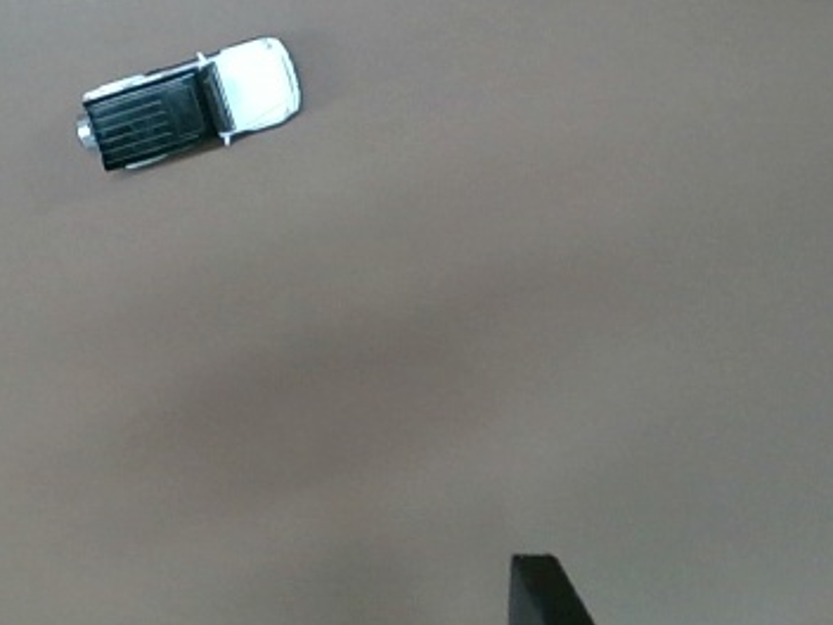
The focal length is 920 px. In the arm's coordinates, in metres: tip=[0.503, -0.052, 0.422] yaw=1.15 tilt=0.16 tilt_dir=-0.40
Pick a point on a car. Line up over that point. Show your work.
Car: pixel (147, 117)
Where the gripper would land: (281, 163)
Gap right in the picture ≈ -0.077 m
Gap up in the picture ≈ 0.035 m
Picture right, in the arm's axes = (cos(yaw), sin(yaw)) = (cos(1.15), sin(1.15)) = (0.408, 0.913)
Picture up, in the arm's axes = (-sin(yaw), cos(yaw)) = (-0.913, 0.408)
Move = gap right × picture right + gap up × picture up = -0.077 × (0.408, 0.913) + 0.035 × (-0.913, 0.408) = (-0.063, -0.056) m
Goal = tip + move = (0.503, -0.052) + (-0.063, -0.056) = (0.440, -0.108) m
Distance to move = √((-0.063)² + (-0.056)²) = 0.084 m
Lined up before the move (within 0.02 m)? 0.084 ≥ 0.02, so no
